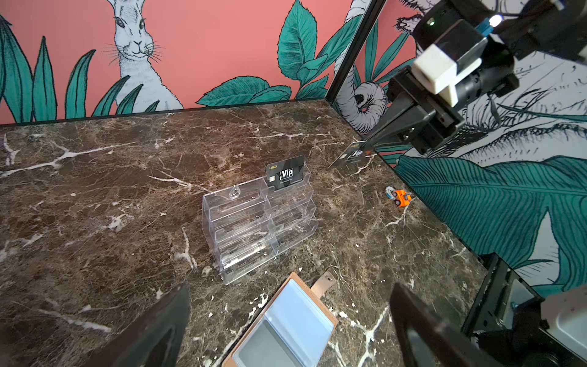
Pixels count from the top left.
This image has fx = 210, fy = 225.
How far ahead of your fingertips is the black Vip credit card at (351, 155), counting only the way the gripper faces?
[a] 21.6 cm
[b] 39.3 cm
[c] 129.8 cm
[d] 71.4 cm
a
Which way is the black Vip credit card at (351, 155), left or right of the gripper jaws?
[a] left
[b] right
b
